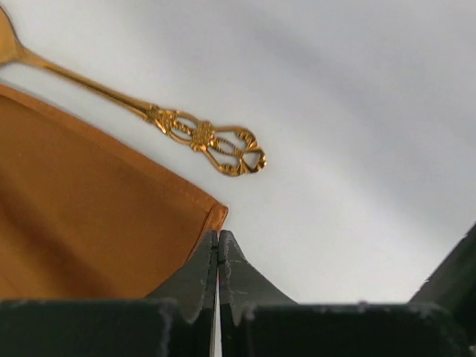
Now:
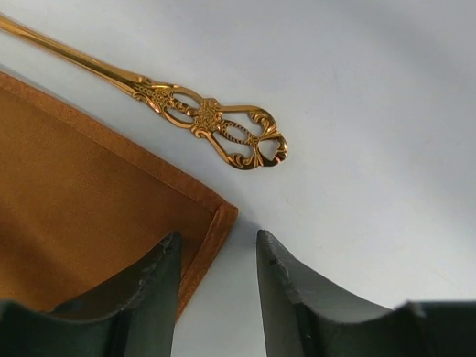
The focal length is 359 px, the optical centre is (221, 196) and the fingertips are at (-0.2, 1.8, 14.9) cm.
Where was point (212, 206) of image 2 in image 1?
[207, 206]
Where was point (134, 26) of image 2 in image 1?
[146, 65]
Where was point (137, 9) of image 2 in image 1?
[149, 52]
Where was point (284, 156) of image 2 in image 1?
[263, 164]
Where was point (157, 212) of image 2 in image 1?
[163, 213]
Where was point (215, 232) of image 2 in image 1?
[210, 228]
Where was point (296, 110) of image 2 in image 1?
[272, 130]
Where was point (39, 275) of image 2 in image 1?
[62, 269]
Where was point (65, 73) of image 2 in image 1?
[92, 102]
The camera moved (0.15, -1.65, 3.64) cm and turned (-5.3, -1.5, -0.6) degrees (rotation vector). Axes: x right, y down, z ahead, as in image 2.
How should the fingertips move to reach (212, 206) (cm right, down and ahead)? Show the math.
Same point in image 1: (207, 206)
Lens distortion: small
Corrected for the turn = (207, 206) rotated by (5.3, 1.5, 0.6) degrees = (216, 173)
Parallax in y = 173 − 206 = -33 px
Pixels from centre = 173 − 196 = -23 px
Depth = (focal length × move down − pixels from centre × move ahead) ÷ parallax = (359 × (-1.65) − (-23) × 3.64) ÷ (-33) = (-592.35 − (-83.72)) ÷ (-33) = -508.63 ÷ (-33) = 15.4 cm
Right of the camera = (x − centre x) × depth ÷ focal length = (212 − 221) × 15.4 ÷ 359 = -0.4 cm
Down from the camera = (y − centre y) × depth ÷ focal length = (206 − 196) × 15.4 ÷ 359 = 0.4 cm
Offset = (right, down, depth) − fingertips = (-0.4, 0.4, 15.4) − (-0.2, 1.8, 14.9) = (-0.2, -1.4, 0.5) cm
Would the fingertips close on that exact spot? maybe
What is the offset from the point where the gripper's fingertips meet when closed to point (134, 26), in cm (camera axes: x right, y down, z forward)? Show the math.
Same point in image 1: (146, 65)
Lens distortion: small
Corrected for the turn = (146, 65) rotated by (5.3, 1.5, 0.6) degrees = (155, 26)
Parallax in x = 155 − 134 = 21 px
Pixels from centre = 155 − 221 = -66 px
Depth = (focal length × move right − pixels from centre × move ahead) ÷ parallax = (359 × 0.15 − (-66) × 3.64) ÷ 21 = (53.85 − (-240.24)) ÷ 21 = 294.09 ÷ 21 = 14.0 cm
Right of the camera = (x − centre x) × depth ÷ focal length = (134 − 221) × 14.0 ÷ 359 = -3.4 cm
Down from the camera = (y − centre y) × depth ÷ focal length = (26 − 196) × 14.0 ÷ 359 = -6.6 cm
Offset = (right, down, depth) − fingertips = (-3.4, -6.6, 14.0) − (-0.2, 1.8, 14.9) = (-3.2, -8.4, -0.9) cm
Would the fingertips close on that exact spot? no
